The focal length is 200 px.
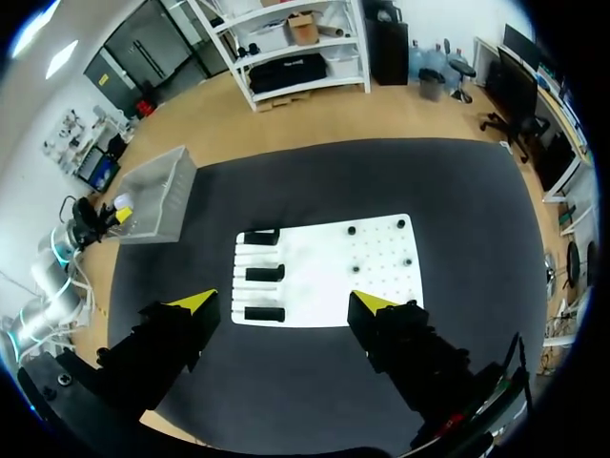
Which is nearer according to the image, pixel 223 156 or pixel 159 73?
pixel 223 156

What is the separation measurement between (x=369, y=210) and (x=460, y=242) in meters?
0.17

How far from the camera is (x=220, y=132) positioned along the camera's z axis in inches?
71.89

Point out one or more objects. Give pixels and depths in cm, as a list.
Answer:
- box [157,196]: 51.0 cm
- board [315,272]: 29.5 cm

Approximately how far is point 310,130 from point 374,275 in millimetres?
1452

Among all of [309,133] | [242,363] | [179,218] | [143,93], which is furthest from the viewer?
[143,93]

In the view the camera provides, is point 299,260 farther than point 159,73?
No

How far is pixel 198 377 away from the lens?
0.874 feet

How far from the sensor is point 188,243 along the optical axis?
0.40 meters

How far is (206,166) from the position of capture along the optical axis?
485 millimetres

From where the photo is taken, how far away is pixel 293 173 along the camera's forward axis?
390mm

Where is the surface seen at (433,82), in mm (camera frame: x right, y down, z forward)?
(1235, -1224, 1105)

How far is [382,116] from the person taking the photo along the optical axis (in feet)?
4.42

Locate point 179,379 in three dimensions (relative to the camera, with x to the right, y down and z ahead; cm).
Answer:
(-22.8, 32.0, 26.9)

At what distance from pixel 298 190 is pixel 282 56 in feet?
6.74

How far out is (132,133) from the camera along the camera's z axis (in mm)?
3116

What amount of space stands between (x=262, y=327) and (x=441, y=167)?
0.43 m

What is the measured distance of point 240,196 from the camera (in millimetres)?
404
